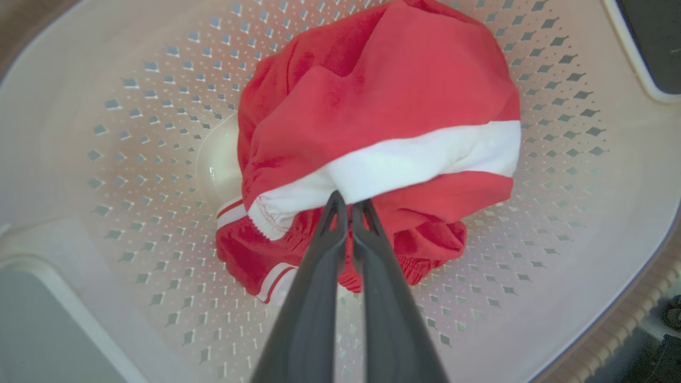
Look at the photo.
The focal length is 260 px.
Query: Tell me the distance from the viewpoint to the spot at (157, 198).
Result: Looks like 17.8 cm.
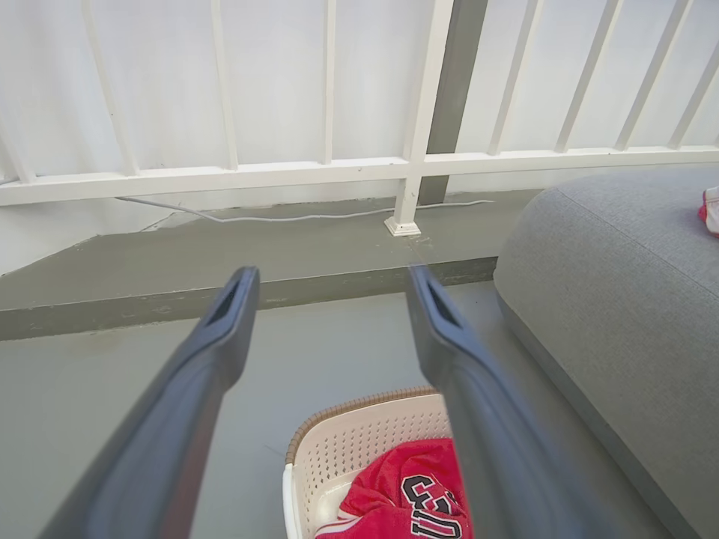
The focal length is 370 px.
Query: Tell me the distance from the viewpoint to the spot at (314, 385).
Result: Looks like 63.8 cm.
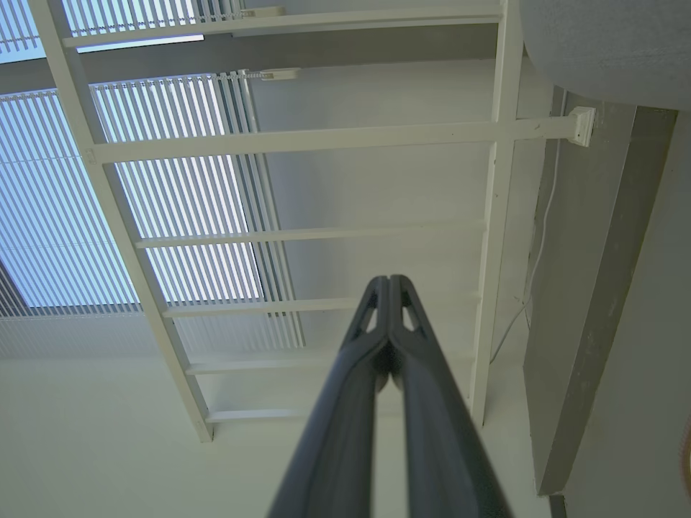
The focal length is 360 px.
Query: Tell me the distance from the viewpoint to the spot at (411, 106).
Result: Looks like 85.4 cm.
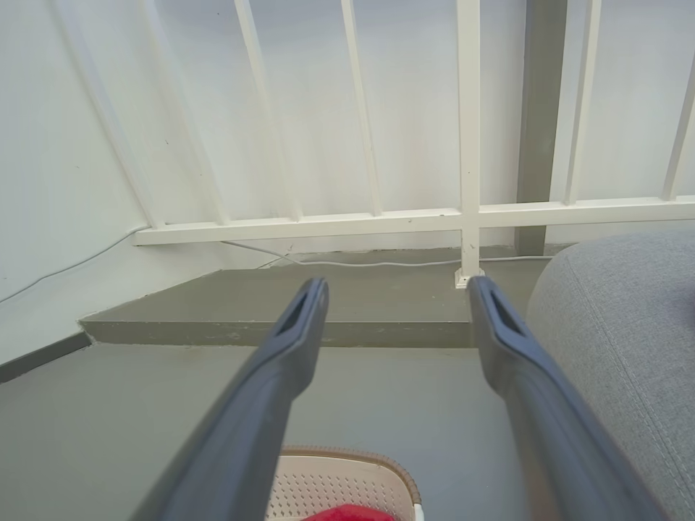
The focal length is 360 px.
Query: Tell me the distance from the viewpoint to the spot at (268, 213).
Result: Looks like 113.8 cm.
